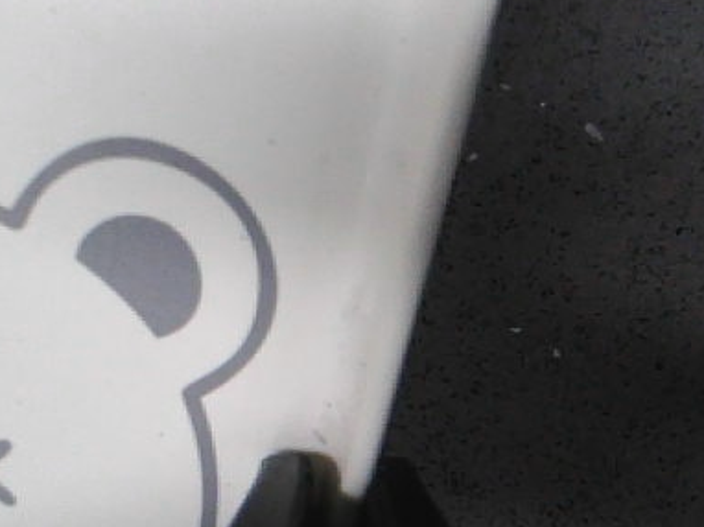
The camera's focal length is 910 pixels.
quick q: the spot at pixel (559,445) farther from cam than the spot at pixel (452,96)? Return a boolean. True
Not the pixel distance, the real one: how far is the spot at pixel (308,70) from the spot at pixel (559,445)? Approximately 7.2 in.
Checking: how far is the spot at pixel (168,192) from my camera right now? Approximately 4.7 in.
